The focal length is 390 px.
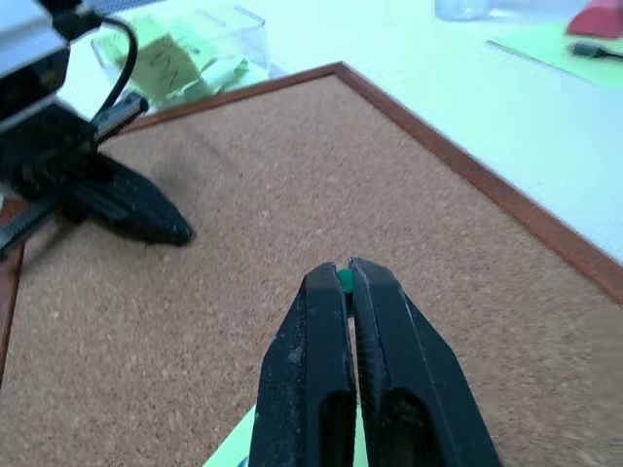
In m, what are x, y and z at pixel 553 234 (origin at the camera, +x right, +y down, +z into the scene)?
(0.127, 0.000, 0.195)

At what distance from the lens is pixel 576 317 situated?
0.536 feet

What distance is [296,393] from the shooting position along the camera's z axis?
60 mm

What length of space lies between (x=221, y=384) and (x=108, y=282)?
89 millimetres

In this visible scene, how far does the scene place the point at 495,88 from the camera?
1.055 feet

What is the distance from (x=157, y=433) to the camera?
144 mm

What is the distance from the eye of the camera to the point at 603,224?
0.21 metres

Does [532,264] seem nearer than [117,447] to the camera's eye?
No

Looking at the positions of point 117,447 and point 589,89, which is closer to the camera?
point 117,447

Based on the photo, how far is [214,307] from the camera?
182 mm

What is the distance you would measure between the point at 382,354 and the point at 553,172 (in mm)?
235

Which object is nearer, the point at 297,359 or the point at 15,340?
the point at 297,359

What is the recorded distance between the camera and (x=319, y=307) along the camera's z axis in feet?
0.25

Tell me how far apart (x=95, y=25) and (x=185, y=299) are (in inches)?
6.04

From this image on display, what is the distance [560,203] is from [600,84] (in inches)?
6.76

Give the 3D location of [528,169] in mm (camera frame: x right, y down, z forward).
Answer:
(143, -42, 244)

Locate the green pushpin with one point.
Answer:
[344, 282]

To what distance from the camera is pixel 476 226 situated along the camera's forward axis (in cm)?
20.5
